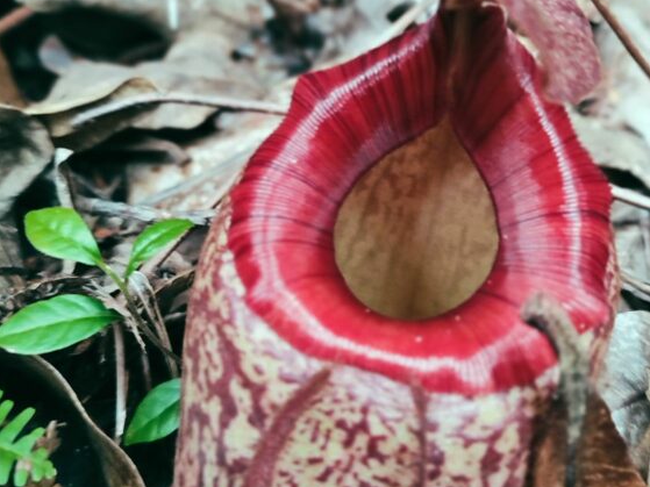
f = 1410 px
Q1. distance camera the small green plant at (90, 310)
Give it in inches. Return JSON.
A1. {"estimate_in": 11.3}

